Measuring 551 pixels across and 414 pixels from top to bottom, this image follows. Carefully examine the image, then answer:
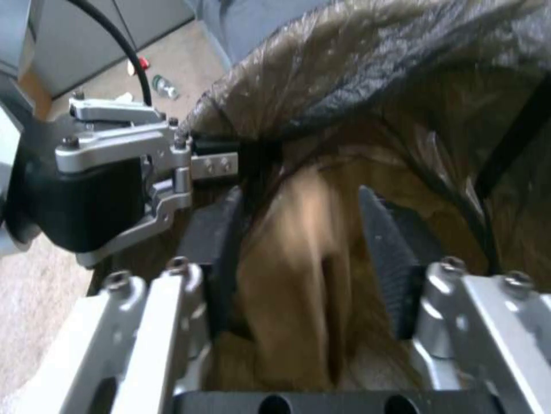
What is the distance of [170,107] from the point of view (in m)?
1.160

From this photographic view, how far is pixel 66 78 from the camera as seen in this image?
1.632m

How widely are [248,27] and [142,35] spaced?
144.1 centimetres

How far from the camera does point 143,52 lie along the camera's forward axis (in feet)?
5.375

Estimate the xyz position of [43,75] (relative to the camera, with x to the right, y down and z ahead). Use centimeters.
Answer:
(-132.3, -56.7, 158.2)

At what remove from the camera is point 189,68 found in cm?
132.3

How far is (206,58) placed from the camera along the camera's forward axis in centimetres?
132.4

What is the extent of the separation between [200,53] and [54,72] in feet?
3.036

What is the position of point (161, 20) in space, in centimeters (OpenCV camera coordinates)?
(-68.3, -84.4, 166.4)

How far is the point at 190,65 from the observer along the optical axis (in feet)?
4.382

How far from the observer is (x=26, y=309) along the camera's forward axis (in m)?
0.722

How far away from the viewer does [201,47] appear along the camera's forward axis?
141.9 cm

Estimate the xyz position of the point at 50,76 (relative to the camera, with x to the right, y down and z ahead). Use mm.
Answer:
(-1295, -569, 1599)

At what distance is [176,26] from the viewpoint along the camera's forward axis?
170.7 centimetres
